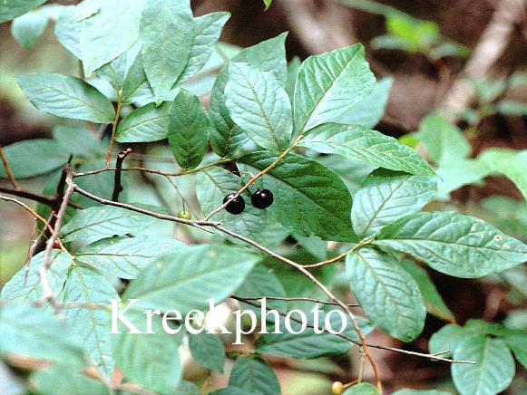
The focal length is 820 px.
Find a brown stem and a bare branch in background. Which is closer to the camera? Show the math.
Brown stem: at (52, 244), depth ≈ 32.0 cm
Bare branch in background: at (485, 52), depth ≈ 101.8 cm
Compare the depths: 32.0 < 101.8
Closer: brown stem
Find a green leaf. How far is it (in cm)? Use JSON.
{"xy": [456, 243], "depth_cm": 34.8}
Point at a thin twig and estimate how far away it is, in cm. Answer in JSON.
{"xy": [253, 244], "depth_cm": 34.7}
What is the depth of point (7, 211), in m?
1.328
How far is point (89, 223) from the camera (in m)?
0.370
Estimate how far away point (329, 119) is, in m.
0.363
